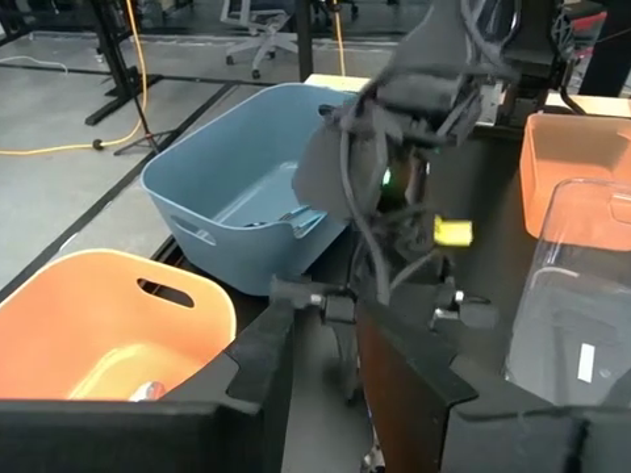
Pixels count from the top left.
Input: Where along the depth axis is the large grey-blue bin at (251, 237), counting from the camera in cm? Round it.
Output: 39
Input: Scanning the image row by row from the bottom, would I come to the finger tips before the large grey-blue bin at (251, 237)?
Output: yes
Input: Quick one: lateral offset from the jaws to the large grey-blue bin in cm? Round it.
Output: 4 to the left
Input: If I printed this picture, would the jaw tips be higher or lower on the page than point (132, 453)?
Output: higher
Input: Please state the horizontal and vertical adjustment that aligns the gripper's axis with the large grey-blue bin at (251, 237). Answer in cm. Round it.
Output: 4 to the left and 7 down
